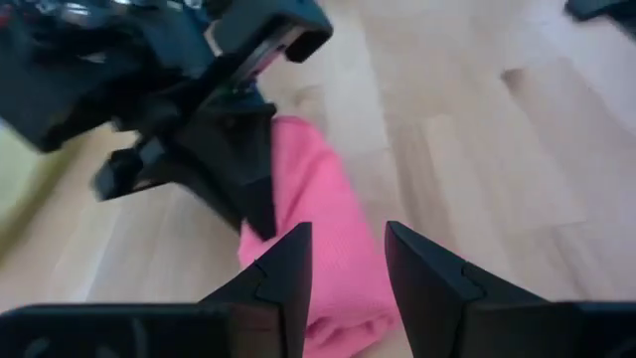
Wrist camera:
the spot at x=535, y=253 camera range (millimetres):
169
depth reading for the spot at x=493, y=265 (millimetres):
171
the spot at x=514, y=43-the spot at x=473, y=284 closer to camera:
spot at x=473, y=284
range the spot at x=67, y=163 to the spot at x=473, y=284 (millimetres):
406
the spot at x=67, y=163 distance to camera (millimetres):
336
